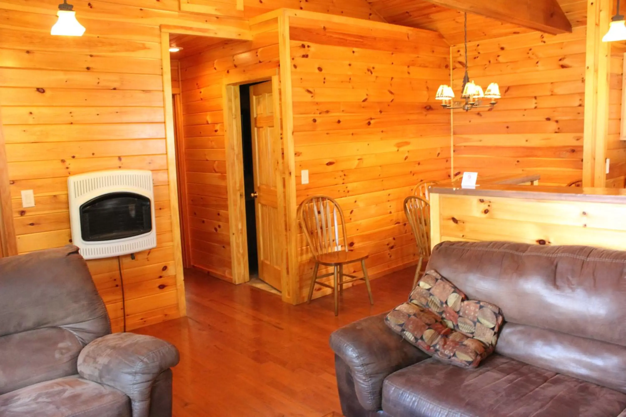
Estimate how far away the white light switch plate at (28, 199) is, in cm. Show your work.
Edge pixels: (27, 189), (27, 207)
Physical span ≈ 11.8 cm
Span in pixels = 207 - 189 = 18 px
Focal length ≈ 560 px
Distance from the camera = focal length × physical span / span in pixels = 560 × 11.8 / 18 = 367.1 cm
